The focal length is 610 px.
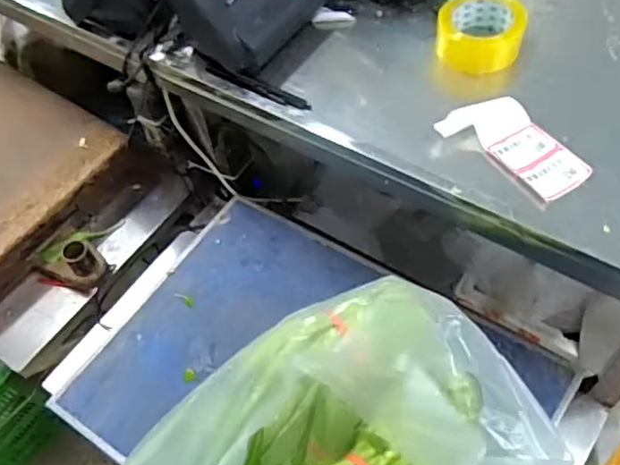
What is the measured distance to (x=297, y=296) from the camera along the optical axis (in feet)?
3.015

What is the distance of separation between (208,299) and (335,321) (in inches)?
11.33

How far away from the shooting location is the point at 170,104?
96.9cm

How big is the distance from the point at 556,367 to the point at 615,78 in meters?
0.382

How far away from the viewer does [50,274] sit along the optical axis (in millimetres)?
1059

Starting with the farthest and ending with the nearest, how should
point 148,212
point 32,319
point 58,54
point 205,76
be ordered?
point 58,54 > point 148,212 > point 32,319 > point 205,76

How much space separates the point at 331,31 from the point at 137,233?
0.513m

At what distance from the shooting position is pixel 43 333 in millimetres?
1013

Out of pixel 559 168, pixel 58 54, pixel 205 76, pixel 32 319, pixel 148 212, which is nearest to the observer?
pixel 559 168

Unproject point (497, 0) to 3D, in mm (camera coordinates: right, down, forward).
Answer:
(249, -304, 866)

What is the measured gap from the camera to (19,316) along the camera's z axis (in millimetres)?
1040

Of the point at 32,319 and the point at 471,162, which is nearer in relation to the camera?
the point at 471,162

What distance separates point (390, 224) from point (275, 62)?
0.523 m

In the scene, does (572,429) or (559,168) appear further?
(572,429)

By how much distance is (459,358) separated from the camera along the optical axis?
0.593m

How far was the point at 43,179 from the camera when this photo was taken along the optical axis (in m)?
1.068

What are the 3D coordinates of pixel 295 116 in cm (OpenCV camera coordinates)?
(-2.1, -14.8, 82.4)

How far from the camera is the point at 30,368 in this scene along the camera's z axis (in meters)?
0.983

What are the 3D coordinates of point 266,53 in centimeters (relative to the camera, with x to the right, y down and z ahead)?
(-6.1, -23.5, 84.6)

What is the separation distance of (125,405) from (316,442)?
1.087 ft

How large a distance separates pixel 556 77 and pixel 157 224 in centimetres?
72.7

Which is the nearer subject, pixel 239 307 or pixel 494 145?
pixel 494 145

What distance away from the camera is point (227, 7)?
0.816 meters
